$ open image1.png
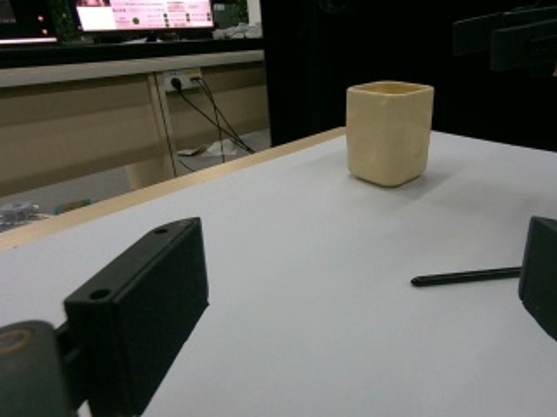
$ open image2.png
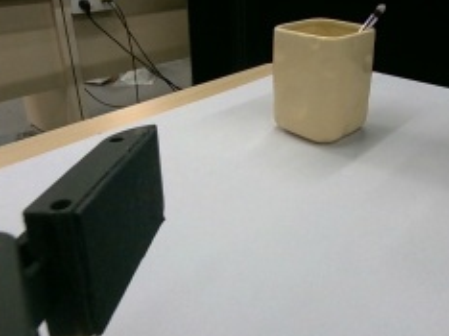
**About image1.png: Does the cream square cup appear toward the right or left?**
Right

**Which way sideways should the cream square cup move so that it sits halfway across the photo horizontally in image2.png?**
Left

